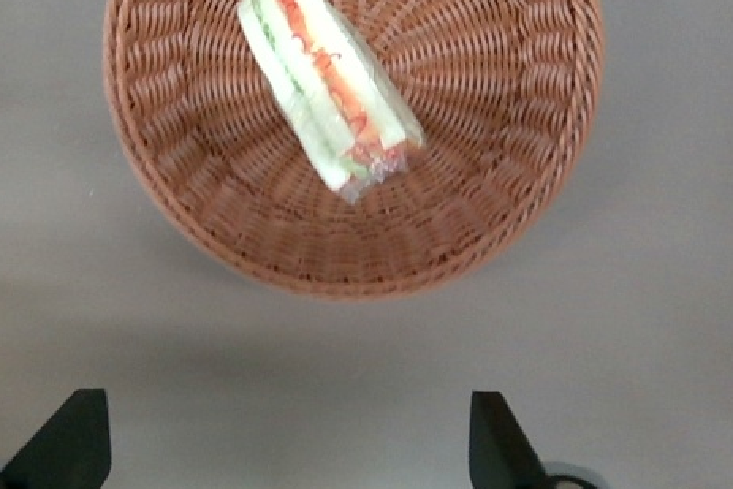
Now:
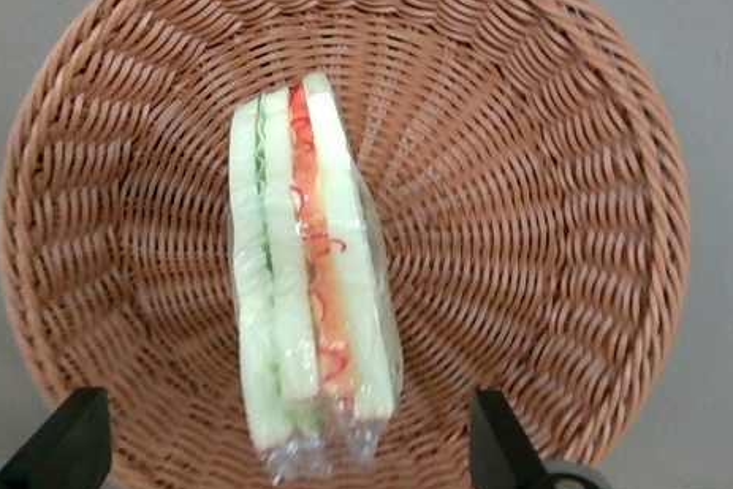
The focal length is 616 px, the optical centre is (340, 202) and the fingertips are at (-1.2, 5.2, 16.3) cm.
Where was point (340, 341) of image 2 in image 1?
[357, 110]
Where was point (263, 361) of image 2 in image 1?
[318, 142]
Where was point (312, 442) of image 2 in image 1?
[364, 175]
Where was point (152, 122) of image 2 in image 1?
[188, 44]
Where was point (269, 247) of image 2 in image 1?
[294, 78]
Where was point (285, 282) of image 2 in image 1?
[311, 91]
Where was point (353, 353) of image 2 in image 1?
[367, 112]
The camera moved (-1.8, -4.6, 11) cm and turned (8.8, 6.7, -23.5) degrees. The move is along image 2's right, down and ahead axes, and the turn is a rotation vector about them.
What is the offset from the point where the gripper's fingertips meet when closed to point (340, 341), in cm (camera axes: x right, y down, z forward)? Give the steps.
Same point in image 1: (357, 110)
Lens distortion: small
Corrected for the turn = (357, 110) rotated by (-8.8, -6.7, 23.5) degrees = (303, 202)
Disparity in y = 202 − 341 = -139 px
Pixels from centre = 202 − 202 = 0 px
Depth = (focal length × move down − pixels from centre × move ahead) ÷ disparity = (616 × (-4.6) − 0 × 11) ÷ (-139) = (-2833.6 − 0) ÷ (-139) = -2833.6 ÷ (-139) = 20.4 cm
Right of the camera = (x − centre x) × depth ÷ focal length = (340 − 340) × 20.4 ÷ 616 = 0.0 cm
Down from the camera = (y − centre y) × depth ÷ focal length = (341 − 202) × 20.4 ÷ 616 = 4.6 cm
From the fingertips = (right, down, depth) − fingertips = (0.0, 4.6, 20.4) − (-1.2, 5.2, 16.3) = (1.2, -0.6, 4.1) cm
If I closed now, would that point be between the fingertips? no
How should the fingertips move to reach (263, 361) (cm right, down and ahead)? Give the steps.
Same point in image 1: (318, 142)
Lens distortion: small
Corrected for the turn = (318, 142) rotated by (-8.8, -6.7, 23.5) degrees = (254, 216)
Disparity in y = 216 − 361 = -145 px
Pixels from centre = 216 − 202 = 14 px
Depth = (focal length × move down − pixels from centre × move ahead) ÷ disparity = (616 × (-4.6) − 14 × 11) ÷ (-145) = (-2833.6 − 154) ÷ (-145) = -2987.6 ÷ (-145) = 20.6 cm
Right of the camera = (x − centre x) × depth ÷ focal length = (263 − 340) × 20.6 ÷ 616 = -2.6 cm
Down from the camera = (y − centre y) × depth ÷ focal length = (361 − 202) × 20.6 ÷ 616 = 5.3 cm
From the fingertips = (right, down, depth) − fingertips = (-2.6, 5.3, 20.6) − (-1.2, 5.2, 16.3) = (-1.4, 0.1, 4.3) cm
If I closed now, would that point be between the fingertips? no
